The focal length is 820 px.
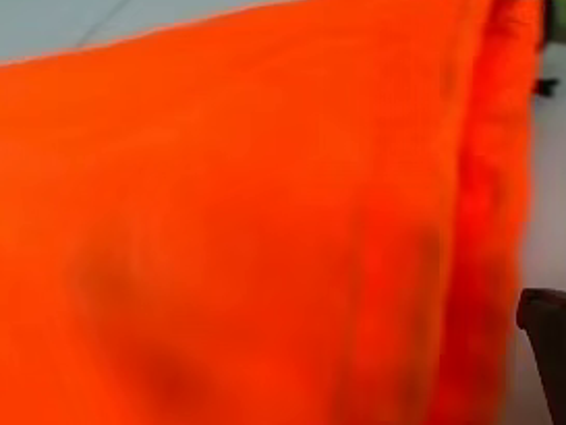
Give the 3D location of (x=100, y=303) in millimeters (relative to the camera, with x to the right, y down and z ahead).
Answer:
(-37, 18, 161)

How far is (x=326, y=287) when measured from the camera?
0.140 m

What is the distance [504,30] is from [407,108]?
0.026 m

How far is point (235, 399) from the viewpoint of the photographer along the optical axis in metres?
0.138

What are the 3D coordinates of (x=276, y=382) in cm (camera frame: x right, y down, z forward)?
(-0.1, 2.8, 13.6)

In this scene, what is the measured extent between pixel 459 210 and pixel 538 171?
0.125 ft

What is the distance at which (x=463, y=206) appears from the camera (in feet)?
0.466

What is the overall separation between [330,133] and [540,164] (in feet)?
0.153

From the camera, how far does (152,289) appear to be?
15.4cm

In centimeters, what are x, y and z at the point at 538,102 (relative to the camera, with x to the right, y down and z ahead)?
(5.4, -2.3, 18.5)

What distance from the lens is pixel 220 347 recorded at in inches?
5.64

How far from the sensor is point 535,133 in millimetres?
179

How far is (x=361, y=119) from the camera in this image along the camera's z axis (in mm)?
153

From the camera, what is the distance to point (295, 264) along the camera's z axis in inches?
5.68

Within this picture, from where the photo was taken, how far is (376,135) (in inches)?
5.85
